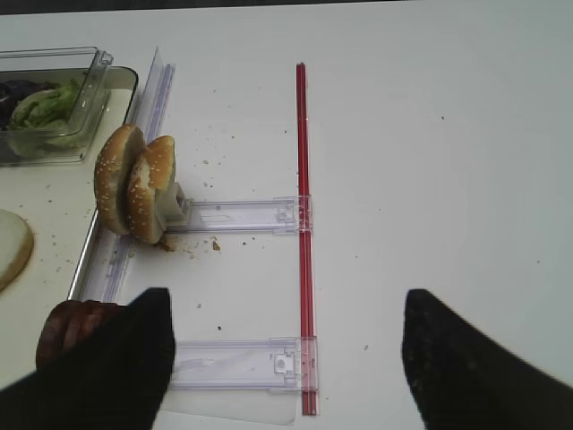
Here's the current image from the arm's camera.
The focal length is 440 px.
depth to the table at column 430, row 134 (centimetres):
47
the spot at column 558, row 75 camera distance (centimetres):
52
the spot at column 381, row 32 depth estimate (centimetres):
58
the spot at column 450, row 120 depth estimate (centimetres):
48
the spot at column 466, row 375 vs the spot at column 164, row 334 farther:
spot at column 164, row 334
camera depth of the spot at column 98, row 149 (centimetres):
47
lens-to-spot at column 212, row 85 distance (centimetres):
53
